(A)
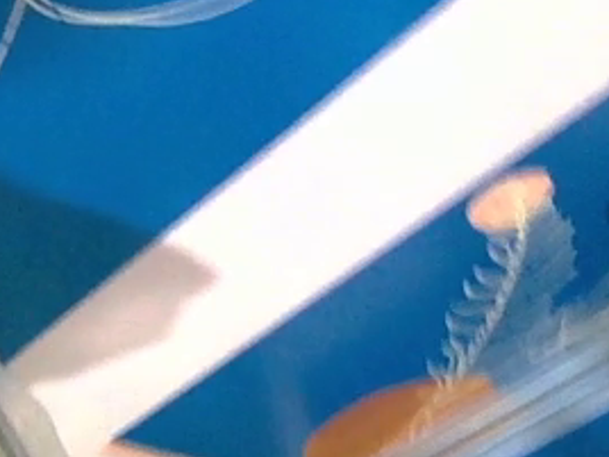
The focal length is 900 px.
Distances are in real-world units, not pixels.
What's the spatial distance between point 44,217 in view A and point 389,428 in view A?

40.8 centimetres

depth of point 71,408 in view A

55.9 centimetres

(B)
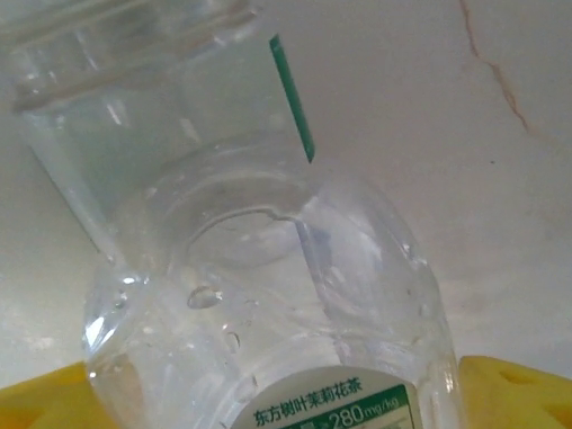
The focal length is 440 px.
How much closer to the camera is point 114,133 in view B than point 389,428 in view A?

64.1 centimetres

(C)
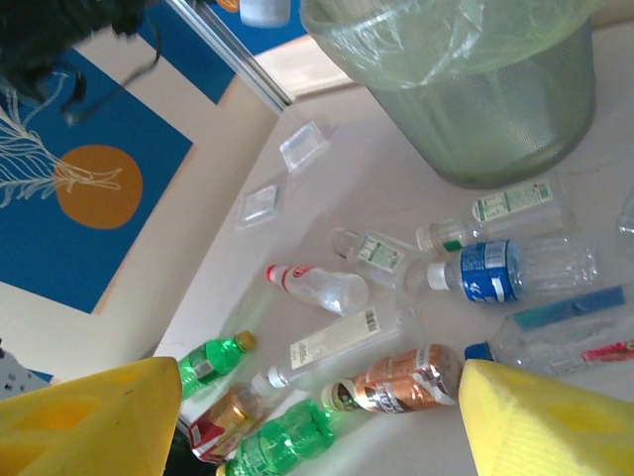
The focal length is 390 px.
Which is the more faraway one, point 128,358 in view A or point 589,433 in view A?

point 589,433 in view A

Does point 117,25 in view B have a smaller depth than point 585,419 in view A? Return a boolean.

true

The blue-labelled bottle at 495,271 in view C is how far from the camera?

37.6 centimetres

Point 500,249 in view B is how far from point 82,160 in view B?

12.6 centimetres

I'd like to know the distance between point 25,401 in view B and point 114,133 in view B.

5.3 centimetres

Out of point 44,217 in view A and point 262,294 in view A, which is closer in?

point 44,217 in view A

